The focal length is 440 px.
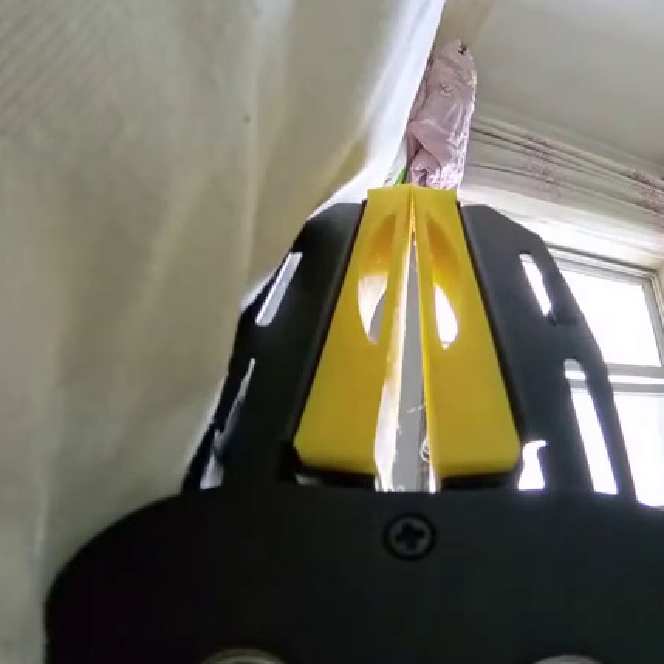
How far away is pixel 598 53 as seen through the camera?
7.767ft

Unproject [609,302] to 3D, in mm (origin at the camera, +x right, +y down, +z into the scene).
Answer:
(2330, -145, 3245)

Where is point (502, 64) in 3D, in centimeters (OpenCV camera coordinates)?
(122.4, -193.2, 261.2)

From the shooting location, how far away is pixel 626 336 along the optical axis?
10.408ft

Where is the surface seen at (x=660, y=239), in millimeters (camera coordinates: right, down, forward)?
(2551, -597, 2737)

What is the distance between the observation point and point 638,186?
2.860m

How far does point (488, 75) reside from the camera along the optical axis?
107.10 inches

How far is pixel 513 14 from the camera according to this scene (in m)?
2.224

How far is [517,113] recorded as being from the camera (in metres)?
3.032

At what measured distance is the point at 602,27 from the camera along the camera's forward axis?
85.06 inches

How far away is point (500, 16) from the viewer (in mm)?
2246

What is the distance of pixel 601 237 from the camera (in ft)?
9.211
